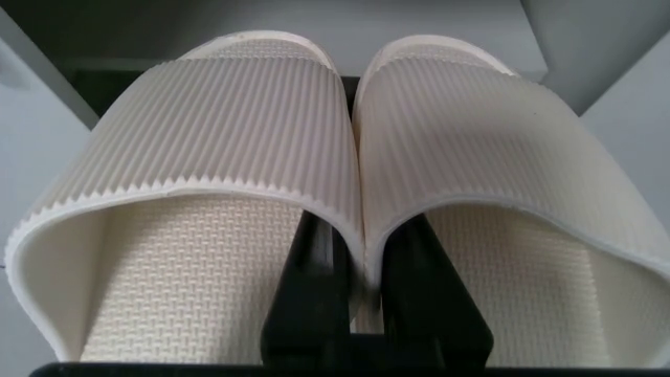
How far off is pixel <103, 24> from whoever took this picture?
11.9 inches

